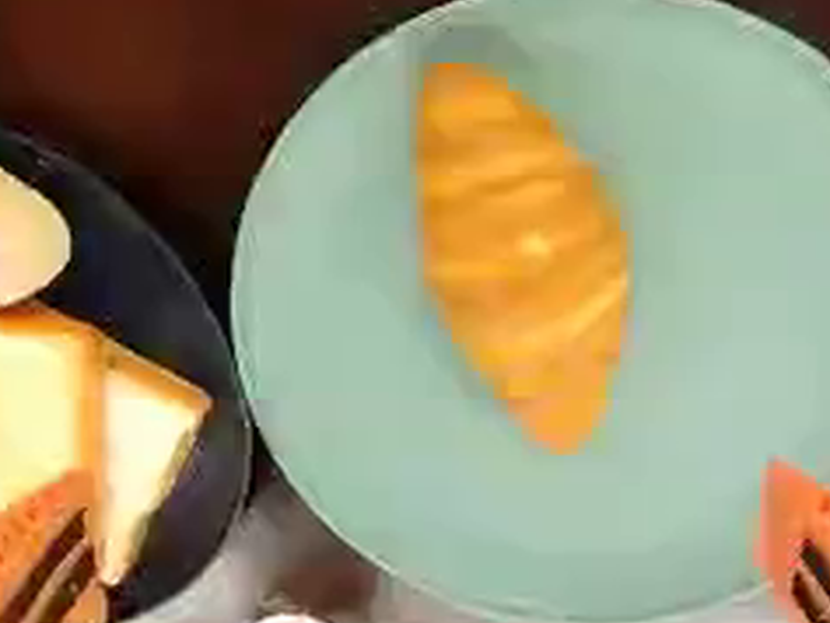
Euclidean the dark plate at 127,285–the green plate at 789,260: 253 mm.
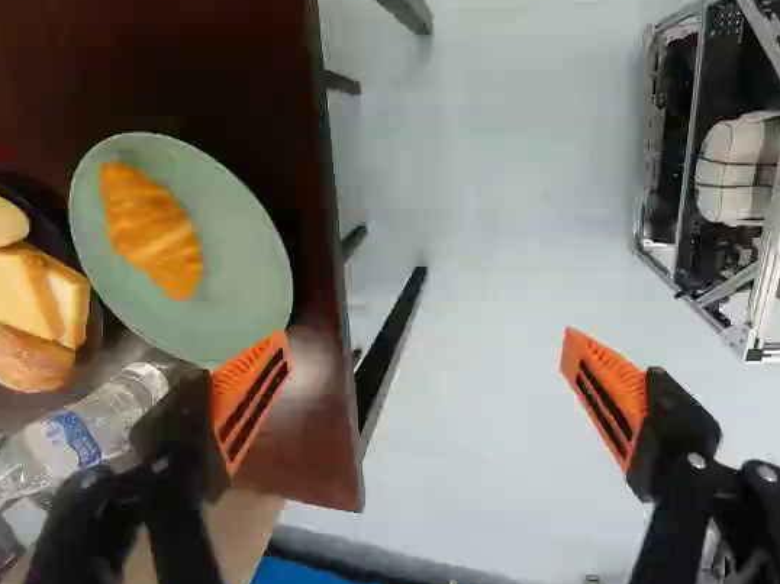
Euclidean the round pale green plate at 242,297–the dark plate at 45,212: 247 mm.
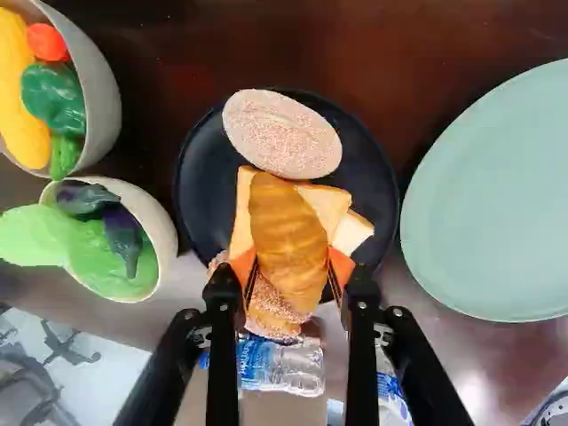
Euclidean the croissant at 287,230–the black plate at 209,161: 137 mm.
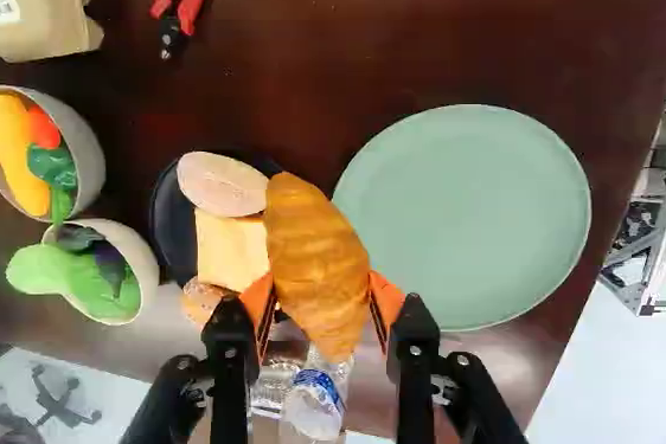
Euclidean the black plate at 172,210–the green plate at 465,200: 363 mm.
